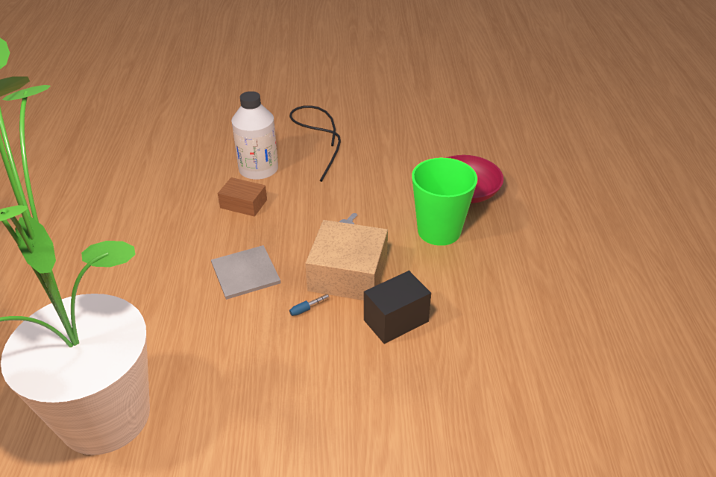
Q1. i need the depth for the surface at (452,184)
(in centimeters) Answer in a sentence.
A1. Judging by eye, the surface at (452,184) is 99.1 cm from the camera.

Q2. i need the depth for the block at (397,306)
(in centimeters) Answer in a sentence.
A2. Judging by eye, the block at (397,306) is 82.8 cm from the camera.

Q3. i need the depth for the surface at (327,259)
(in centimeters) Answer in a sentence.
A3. Judging by eye, the surface at (327,259) is 88.8 cm from the camera.

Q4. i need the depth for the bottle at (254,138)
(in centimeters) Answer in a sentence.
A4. Judging by eye, the bottle at (254,138) is 105.1 cm from the camera.

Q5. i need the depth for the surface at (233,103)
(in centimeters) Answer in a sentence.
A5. Judging by eye, the surface at (233,103) is 127.2 cm from the camera.

